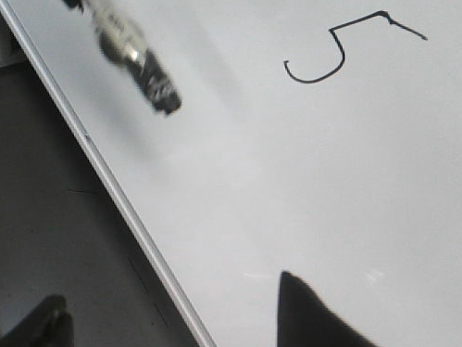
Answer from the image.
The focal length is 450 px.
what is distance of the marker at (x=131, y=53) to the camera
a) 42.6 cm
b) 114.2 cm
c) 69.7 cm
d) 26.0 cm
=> d
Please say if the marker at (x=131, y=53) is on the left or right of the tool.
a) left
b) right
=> a
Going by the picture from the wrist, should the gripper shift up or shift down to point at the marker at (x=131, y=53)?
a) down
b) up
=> b
